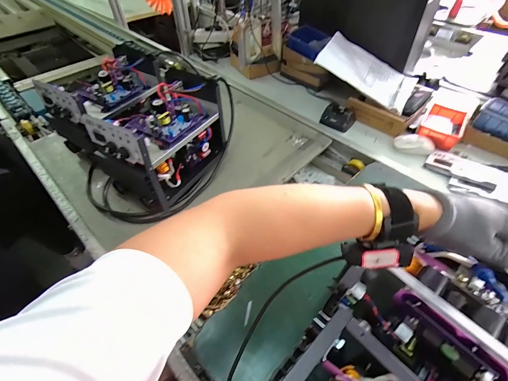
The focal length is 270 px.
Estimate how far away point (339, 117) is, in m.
0.749
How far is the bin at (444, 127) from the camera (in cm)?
73.2
